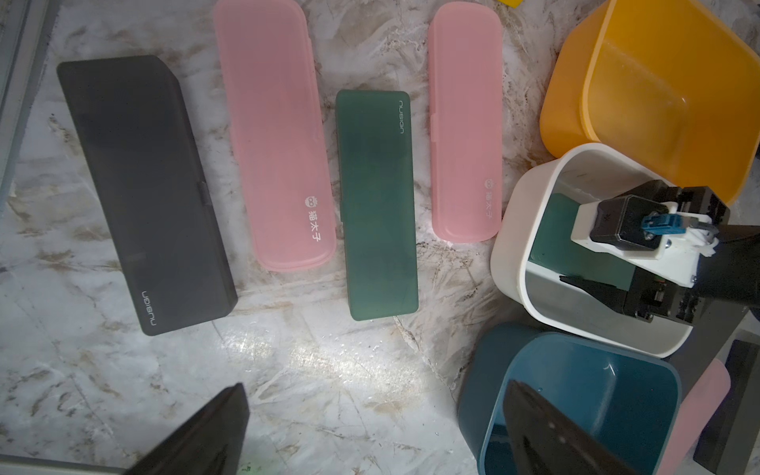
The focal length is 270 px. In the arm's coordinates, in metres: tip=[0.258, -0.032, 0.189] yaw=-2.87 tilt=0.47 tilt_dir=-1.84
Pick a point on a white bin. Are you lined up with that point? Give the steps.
White bin: at (508, 247)
Going straight down, the gripper lands at: (331, 287)
Error right in the picture ~ 0.172 m
Error up in the picture ~ 0.037 m
Picture right, in the arm's axes = (cos(yaw), sin(yaw)) = (cos(-2.87), sin(-2.87)) = (-0.963, -0.268)
Picture up, in the arm's axes = (-sin(yaw), cos(yaw)) = (0.268, -0.963)
Move = error right * picture right + error up * picture up = 0.172 * (-0.963, -0.268) + 0.037 * (0.268, -0.963) = (-0.156, -0.082) m
New position = tip + move = (0.258, -0.032) + (-0.156, -0.082) = (0.102, -0.114) m
Length of the move = sqrt((-0.156)**2 + (-0.082)**2) = 0.176 m
Lined up (within 0.02 m)? 0.176 >= 0.02, so no
